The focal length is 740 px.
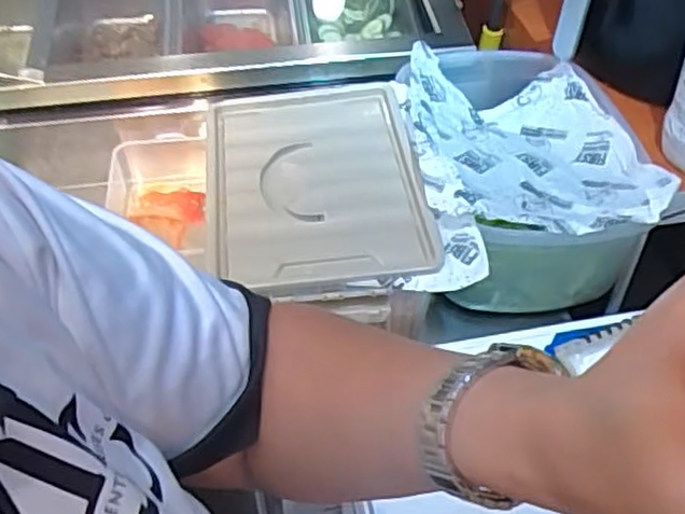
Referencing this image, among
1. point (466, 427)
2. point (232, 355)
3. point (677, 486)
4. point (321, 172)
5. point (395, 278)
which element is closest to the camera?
point (677, 486)

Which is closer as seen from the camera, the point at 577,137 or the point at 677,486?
the point at 677,486

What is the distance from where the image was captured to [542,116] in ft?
3.085

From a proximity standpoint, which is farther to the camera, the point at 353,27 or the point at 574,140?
the point at 353,27

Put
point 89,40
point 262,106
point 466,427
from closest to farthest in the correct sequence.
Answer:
point 466,427 < point 262,106 < point 89,40

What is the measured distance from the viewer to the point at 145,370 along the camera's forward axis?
11.73 inches

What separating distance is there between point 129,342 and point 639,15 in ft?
2.784

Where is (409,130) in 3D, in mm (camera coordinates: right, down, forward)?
(75, -139, 820)

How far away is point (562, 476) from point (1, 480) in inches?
6.64

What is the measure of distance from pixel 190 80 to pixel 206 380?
676mm

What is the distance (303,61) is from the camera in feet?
3.082

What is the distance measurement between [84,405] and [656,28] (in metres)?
0.876

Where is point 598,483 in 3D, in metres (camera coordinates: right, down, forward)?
(0.075, 0.066, 0.215)

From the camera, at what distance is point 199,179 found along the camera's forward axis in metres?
0.993

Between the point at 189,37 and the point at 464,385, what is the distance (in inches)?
39.26

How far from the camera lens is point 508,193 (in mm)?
783

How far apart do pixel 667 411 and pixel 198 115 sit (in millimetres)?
824

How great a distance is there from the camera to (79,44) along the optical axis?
110.7 centimetres

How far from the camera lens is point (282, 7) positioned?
3.861 feet

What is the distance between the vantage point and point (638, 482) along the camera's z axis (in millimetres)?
198

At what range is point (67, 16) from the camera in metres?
1.137

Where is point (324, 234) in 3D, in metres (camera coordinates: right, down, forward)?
(-0.017, -0.022, 0.723)
